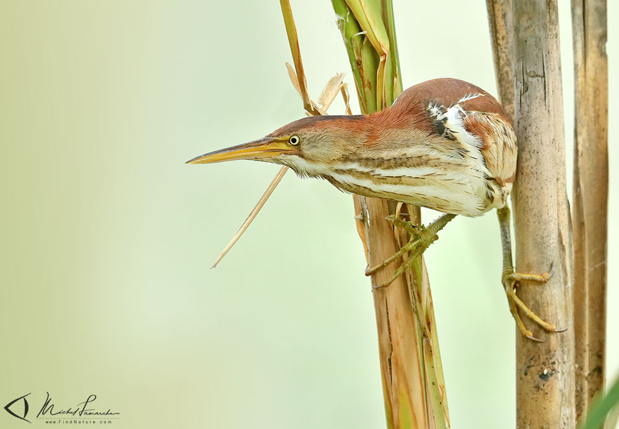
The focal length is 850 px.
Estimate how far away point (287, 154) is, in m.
0.413
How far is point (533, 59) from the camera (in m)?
0.435
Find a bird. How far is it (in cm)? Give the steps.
Position in the image: (413, 165)
Endpoints: (187, 162), (553, 267)
Span in pixels = sqrt((553 - 187)^2 + (267 - 162)^2) = 381 px
Actual span ≈ 19.0 cm
Depth = focal length * actual span / span in pixels = 850 * 19.0 / 381 = 42.4 cm
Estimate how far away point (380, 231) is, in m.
0.439
